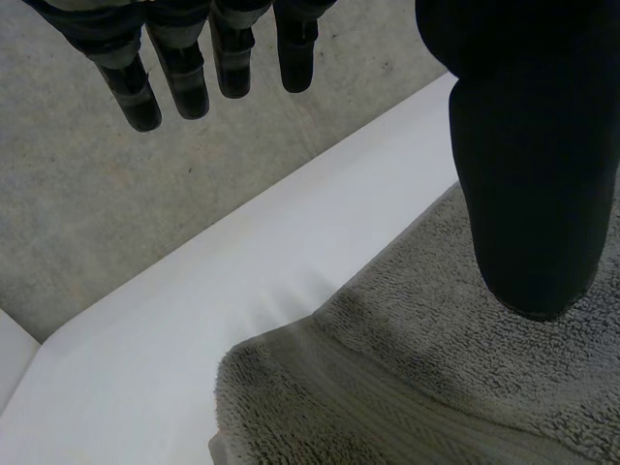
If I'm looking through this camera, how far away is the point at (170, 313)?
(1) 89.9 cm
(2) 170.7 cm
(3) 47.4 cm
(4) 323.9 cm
(3)
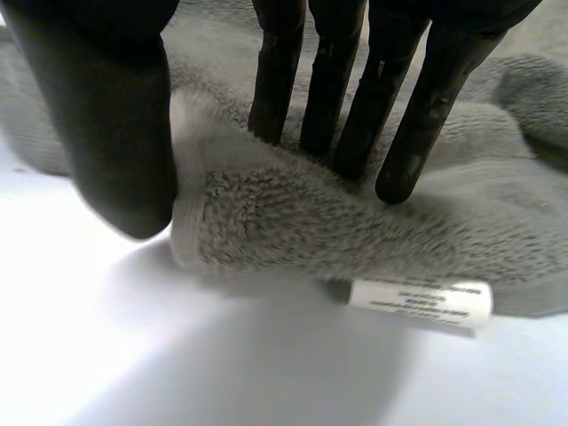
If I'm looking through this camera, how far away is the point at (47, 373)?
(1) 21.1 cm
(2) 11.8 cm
(1)
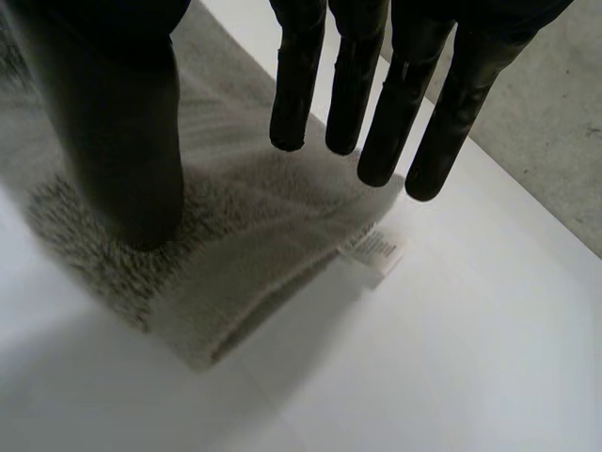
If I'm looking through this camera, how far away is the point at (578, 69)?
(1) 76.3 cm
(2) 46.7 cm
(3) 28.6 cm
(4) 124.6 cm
(2)
